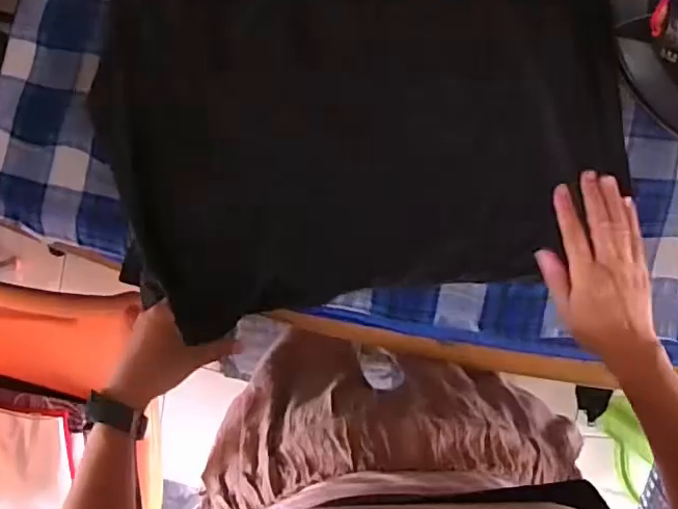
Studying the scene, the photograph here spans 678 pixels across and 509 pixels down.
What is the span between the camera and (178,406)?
1525 mm

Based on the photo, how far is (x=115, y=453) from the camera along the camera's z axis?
47.9 cm

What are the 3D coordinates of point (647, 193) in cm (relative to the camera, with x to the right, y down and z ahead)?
(29.6, -5.1, 56.6)

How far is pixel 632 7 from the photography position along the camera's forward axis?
1.832 ft

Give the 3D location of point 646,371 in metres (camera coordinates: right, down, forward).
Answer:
(0.239, 0.104, 0.468)

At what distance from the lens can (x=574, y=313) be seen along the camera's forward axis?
50.8 cm

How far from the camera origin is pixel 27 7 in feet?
1.931

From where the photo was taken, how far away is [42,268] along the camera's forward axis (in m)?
1.393

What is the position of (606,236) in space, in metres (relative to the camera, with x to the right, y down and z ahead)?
(0.222, -0.010, 0.506)

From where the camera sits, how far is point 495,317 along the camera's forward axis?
0.586 meters

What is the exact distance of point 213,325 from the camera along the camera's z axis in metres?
0.580

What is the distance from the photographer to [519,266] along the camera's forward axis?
0.572 m
